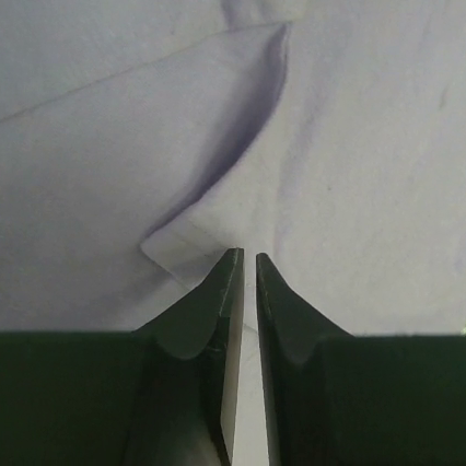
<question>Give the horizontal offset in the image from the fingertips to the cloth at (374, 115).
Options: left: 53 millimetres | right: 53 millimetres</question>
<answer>right: 53 millimetres</answer>
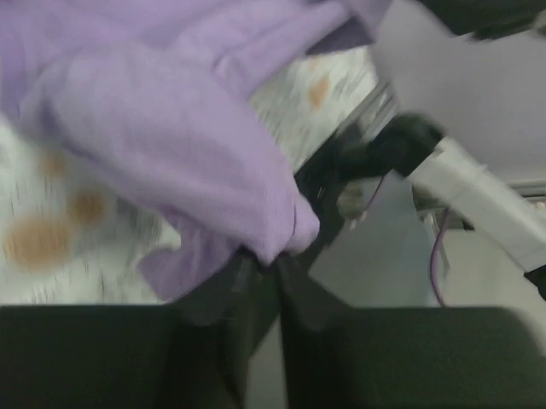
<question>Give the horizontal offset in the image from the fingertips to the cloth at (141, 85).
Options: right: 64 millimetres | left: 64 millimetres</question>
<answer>left: 64 millimetres</answer>
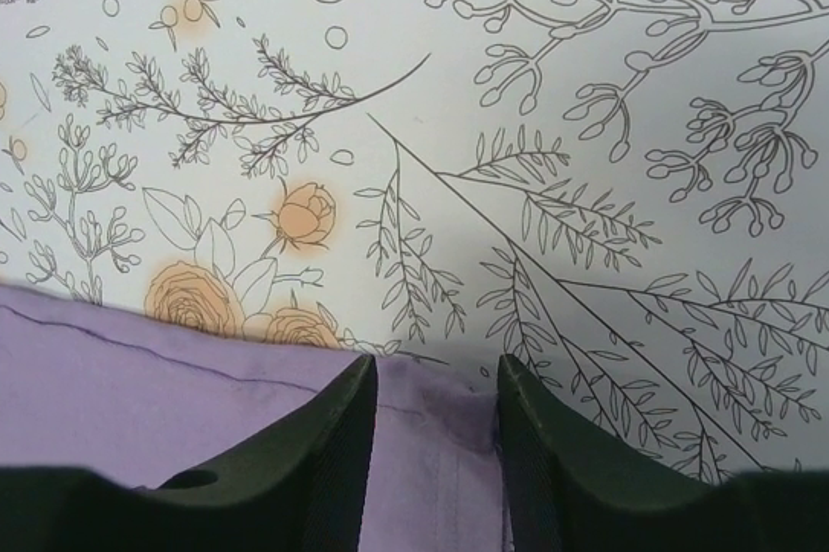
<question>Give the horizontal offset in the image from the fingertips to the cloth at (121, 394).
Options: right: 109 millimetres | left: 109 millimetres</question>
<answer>left: 109 millimetres</answer>
